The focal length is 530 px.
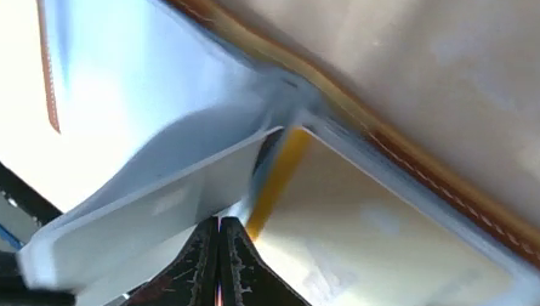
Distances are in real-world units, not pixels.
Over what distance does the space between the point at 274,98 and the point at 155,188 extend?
0.033 m

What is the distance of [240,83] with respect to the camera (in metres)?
0.122

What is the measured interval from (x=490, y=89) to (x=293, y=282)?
0.091 m

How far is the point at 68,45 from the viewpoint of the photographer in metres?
0.159

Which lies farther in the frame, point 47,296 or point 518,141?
point 47,296

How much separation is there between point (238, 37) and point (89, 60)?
0.061 meters

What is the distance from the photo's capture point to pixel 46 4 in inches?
5.95

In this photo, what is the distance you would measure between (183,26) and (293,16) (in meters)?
0.028

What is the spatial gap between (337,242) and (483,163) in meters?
0.046

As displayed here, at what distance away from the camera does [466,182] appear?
112mm

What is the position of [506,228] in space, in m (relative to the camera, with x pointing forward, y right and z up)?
(0.111, 0.048, -0.016)

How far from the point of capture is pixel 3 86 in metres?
0.217

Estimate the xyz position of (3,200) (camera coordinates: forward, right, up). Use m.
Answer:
(0.320, -0.169, -0.030)

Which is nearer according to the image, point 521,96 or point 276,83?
point 521,96

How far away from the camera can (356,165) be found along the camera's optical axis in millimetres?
118

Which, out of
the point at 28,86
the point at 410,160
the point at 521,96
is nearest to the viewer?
the point at 521,96

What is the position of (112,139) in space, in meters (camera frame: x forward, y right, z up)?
(0.181, -0.056, 0.005)

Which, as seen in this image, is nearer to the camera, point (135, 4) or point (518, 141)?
point (518, 141)

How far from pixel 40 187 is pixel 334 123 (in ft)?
0.664

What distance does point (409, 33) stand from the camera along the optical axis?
0.321ft

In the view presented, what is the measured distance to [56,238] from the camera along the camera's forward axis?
10.3 centimetres

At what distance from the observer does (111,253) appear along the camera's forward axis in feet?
0.392

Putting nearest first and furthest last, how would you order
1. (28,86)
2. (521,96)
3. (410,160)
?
(521,96), (410,160), (28,86)
